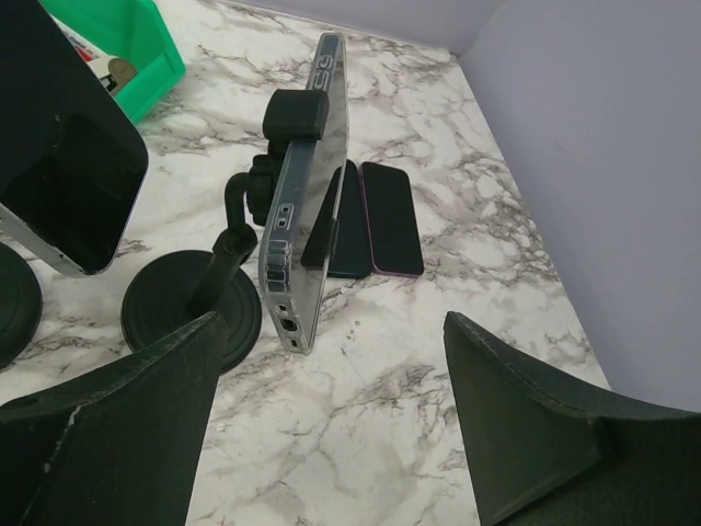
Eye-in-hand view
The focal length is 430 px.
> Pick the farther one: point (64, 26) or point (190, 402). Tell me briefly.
Point (64, 26) is the farther one.
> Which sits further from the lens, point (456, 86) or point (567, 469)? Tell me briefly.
It would be point (456, 86).
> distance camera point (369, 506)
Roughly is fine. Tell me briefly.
Somewhere near 374 millimeters.
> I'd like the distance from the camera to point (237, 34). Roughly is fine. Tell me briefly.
Somewhere near 524 millimeters.
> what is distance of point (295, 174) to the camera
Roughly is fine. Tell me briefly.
The depth is 155 millimeters.
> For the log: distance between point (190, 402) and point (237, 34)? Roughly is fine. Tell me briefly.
Close to 531 millimeters.
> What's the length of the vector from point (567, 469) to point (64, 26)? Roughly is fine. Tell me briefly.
Close to 517 millimeters.
